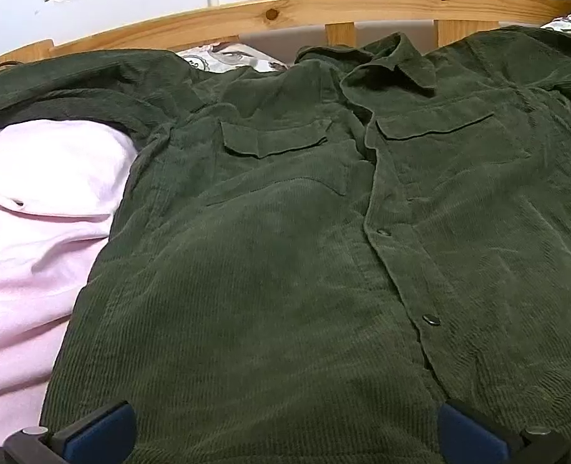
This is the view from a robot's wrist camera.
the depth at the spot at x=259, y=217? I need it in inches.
14.8 inches
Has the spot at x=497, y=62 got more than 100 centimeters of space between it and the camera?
no
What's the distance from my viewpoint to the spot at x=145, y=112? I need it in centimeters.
49.8 centimeters
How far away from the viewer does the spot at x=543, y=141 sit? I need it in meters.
0.441 meters
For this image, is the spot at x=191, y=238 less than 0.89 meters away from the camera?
yes
